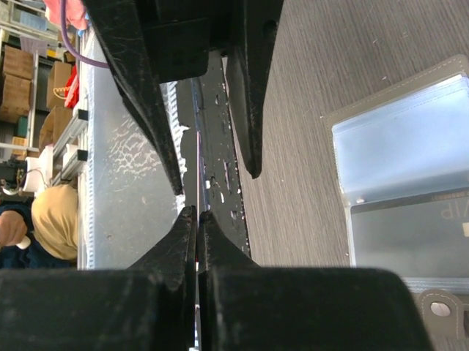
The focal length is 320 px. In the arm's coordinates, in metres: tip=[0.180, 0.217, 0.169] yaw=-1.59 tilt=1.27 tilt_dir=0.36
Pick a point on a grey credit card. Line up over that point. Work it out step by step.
Grey credit card: at (427, 235)
Going straight down, the gripper lands at: (347, 229)
Offset right in the picture ≈ 0.053 m
Offset up in the picture ≈ -0.007 m
Picture right, in the arm's axes = (cos(yaw), sin(yaw)) = (cos(-1.59), sin(-1.59)) = (-0.019, -1.000)
Picture up, in the arm's axes = (-sin(yaw), cos(yaw)) = (1.000, -0.019)
Move = offset right · picture right + offset up · picture up = 0.053 · (-0.019, -1.000) + (-0.007) · (1.000, -0.019) = (-0.008, -0.053) m
Goal = tip + move = (0.180, 0.217) + (-0.008, -0.053) = (0.172, 0.164) m
Distance to move = √((-0.008)² + (-0.053)²) = 0.054 m
Lined up already (within 0.02 m)? 0.054 ≥ 0.02, so no
